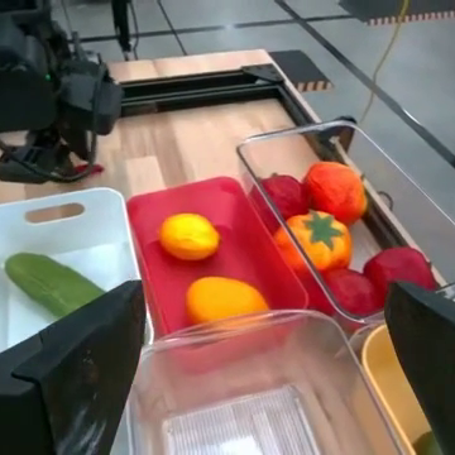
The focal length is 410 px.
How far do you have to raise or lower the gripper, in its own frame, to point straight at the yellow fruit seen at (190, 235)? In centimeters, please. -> The up/down offset of the yellow fruit seen at (190, 235) from the tool axis, in the gripper's own frame, is 10.2 centimeters down.
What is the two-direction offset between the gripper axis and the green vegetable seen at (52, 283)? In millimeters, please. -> Move 174 millimeters to the left and 126 millimeters down.
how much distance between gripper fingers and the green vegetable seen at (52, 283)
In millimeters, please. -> Estimated at 325 millimeters.
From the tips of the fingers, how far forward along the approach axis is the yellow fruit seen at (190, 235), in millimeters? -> I'd say 305 millimeters.
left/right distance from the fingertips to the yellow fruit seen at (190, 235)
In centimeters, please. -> 5.0 centimeters to the left, roughly.
